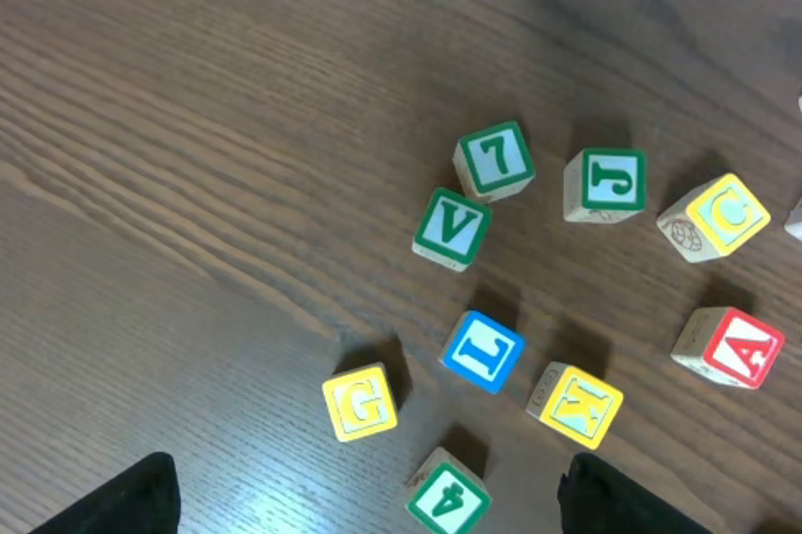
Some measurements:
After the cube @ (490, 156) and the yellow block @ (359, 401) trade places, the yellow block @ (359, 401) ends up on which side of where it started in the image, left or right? right
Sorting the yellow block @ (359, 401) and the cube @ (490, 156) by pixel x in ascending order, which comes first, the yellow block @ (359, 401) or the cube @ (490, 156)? the yellow block
